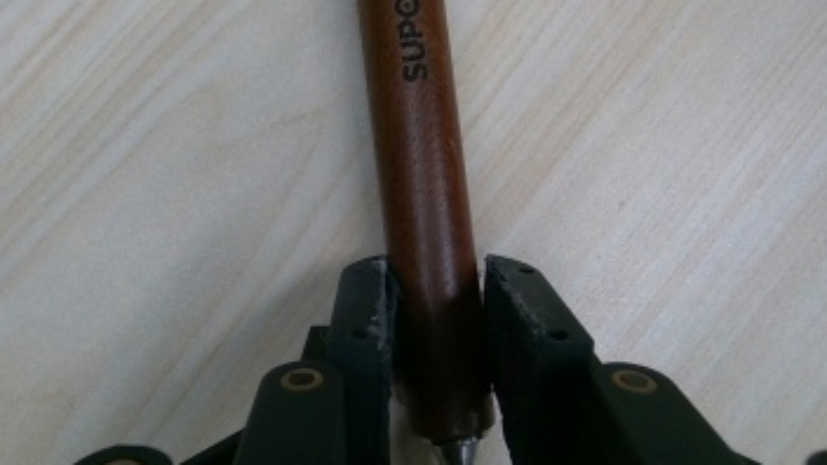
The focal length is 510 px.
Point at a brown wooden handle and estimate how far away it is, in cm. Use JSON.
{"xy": [424, 163], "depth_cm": 8.7}
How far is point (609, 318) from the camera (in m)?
0.12
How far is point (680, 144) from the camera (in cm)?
11.8
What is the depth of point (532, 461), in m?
0.08
